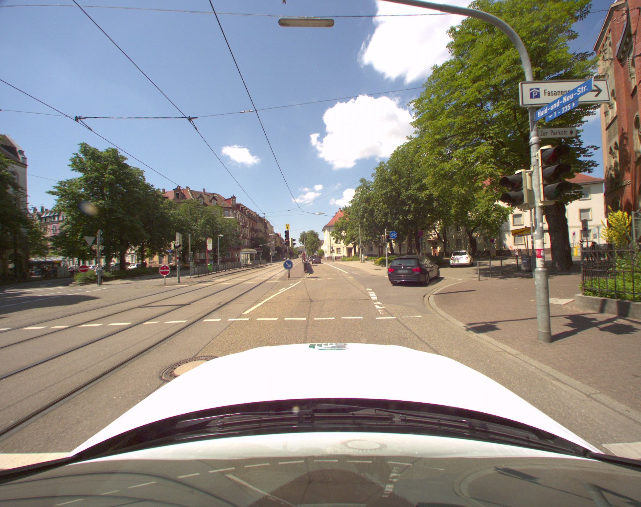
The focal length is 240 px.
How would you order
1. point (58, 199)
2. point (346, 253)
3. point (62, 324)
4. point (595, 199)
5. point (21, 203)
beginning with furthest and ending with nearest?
point (346, 253) > point (595, 199) > point (21, 203) > point (58, 199) > point (62, 324)

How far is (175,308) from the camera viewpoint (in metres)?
7.81

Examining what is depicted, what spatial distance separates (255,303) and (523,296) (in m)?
8.19

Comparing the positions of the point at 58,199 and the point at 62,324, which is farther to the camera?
the point at 58,199

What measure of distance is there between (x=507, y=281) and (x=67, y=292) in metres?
24.3

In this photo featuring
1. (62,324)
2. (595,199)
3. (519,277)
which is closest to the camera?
(62,324)

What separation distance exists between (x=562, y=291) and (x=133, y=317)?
12703 mm

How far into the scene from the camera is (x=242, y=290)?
11506mm

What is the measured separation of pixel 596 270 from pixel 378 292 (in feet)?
19.4

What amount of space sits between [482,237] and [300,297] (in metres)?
44.5

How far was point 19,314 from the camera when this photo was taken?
26.0 ft

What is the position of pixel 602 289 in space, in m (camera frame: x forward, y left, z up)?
(5.04, -5.82, -0.78)

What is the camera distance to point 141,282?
65.5 feet

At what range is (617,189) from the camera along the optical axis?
1665 centimetres

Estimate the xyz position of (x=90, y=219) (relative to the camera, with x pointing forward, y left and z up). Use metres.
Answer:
(25.14, 24.53, 3.34)

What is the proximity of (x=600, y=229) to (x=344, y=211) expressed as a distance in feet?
196

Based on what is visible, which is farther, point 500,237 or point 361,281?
point 500,237

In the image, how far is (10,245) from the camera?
93.7ft

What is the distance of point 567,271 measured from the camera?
40.5ft

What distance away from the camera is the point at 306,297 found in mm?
8845

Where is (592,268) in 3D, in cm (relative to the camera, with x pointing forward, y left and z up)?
(554, -618, -37)

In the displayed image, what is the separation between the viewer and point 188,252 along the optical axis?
3736 cm

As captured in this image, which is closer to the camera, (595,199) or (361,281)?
(361,281)
